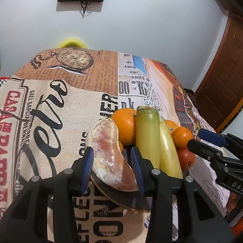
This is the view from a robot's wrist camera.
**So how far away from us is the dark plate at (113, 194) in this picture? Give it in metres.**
Approx. 0.121 metres

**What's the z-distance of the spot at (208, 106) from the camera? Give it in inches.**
Approx. 61.9 inches

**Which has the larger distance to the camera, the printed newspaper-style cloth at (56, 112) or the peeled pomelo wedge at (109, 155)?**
The printed newspaper-style cloth

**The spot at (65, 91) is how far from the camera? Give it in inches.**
Approx. 9.2 inches

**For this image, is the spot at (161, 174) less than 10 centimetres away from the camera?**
Yes

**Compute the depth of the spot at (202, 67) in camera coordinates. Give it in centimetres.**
Approx. 151.2 centimetres

